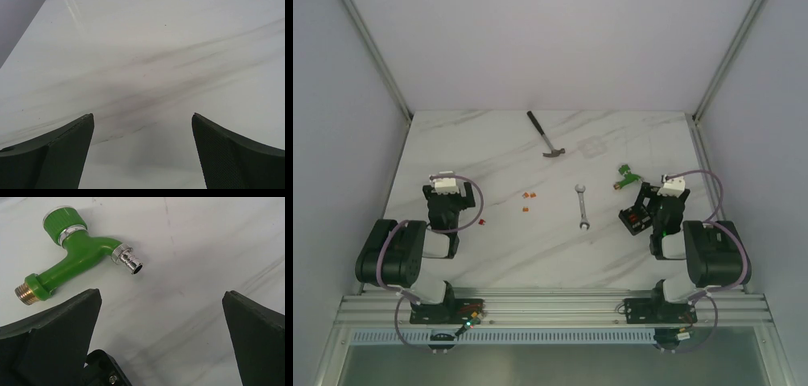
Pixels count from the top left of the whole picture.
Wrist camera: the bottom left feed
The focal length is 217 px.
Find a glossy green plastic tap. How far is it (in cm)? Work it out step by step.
Pixel: (78, 259)
Endpoints: (57, 207), (77, 274)
Size in the image = √((77 − 57)² + (274 − 207)²) = 70 px
True size ≈ 7.2 cm
Distance = focal length × true size / size in the image = 217 × 7.2 / 70 = 22.3 cm
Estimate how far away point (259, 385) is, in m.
0.095
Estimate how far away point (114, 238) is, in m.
0.246
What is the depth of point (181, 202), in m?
0.274
